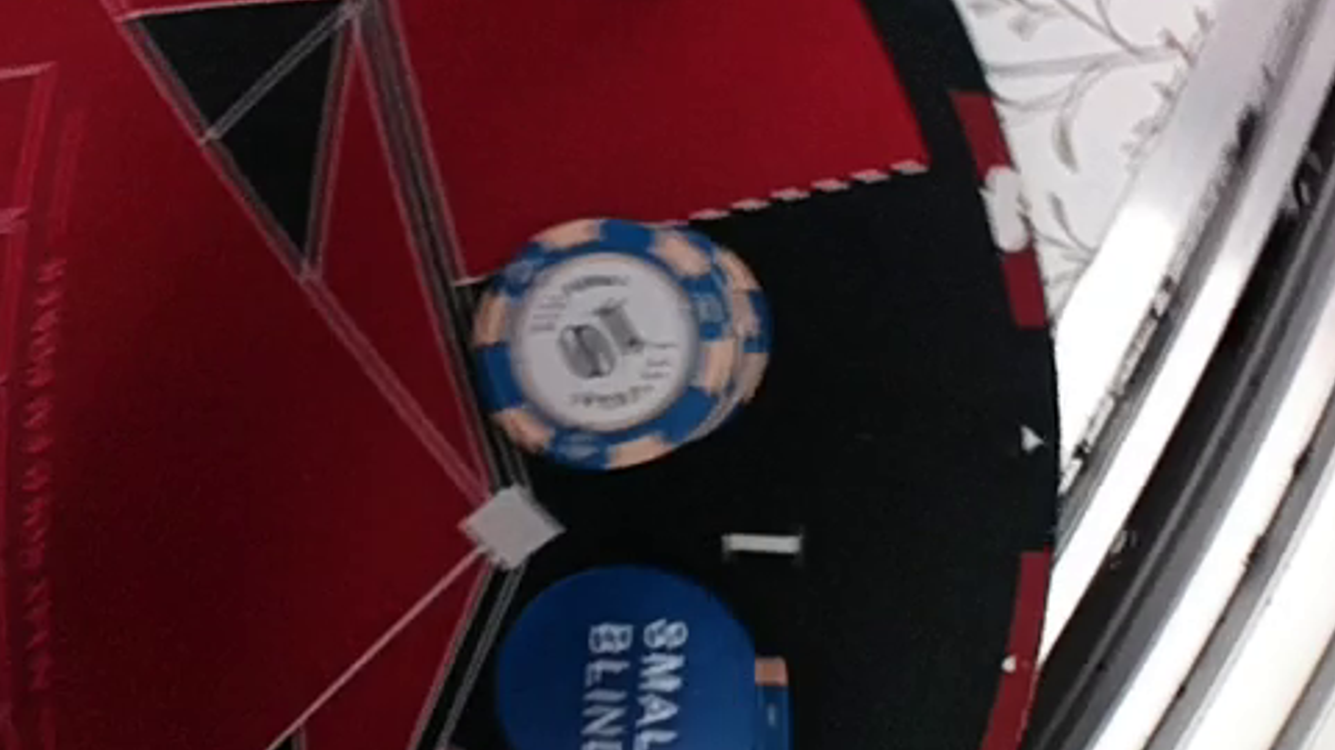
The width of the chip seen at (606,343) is 4 centimeters.
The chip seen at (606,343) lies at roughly 15 centimeters from the camera.
